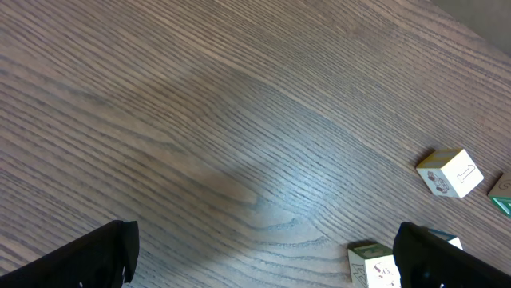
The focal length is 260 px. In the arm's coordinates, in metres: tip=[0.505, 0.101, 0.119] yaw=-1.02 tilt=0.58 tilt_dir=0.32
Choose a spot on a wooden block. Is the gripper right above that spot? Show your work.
Wooden block: pixel (448, 170)
Where the gripper would land: (233, 201)
Gap right in the picture: about 0.174 m
Gap up in the picture: about 0.027 m
Picture right, in the arm's axes = (cos(yaw), sin(yaw)) = (cos(-1.02), sin(-1.02)) = (0.523, -0.852)
Picture up, in the arm's axes = (-sin(yaw), cos(yaw)) = (0.852, 0.523)
Move = gap right * picture right + gap up * picture up = 0.174 * (0.523, -0.852) + 0.027 * (0.852, 0.523) = (0.114, -0.134) m
Goal = tip + move = (0.505, 0.101) + (0.114, -0.134) = (0.619, -0.033) m
Length of the move = sqrt(0.114^2 + (-0.134)^2) = 0.176 m
Lined up (within 0.02 m)? 0.176 >= 0.02, so no
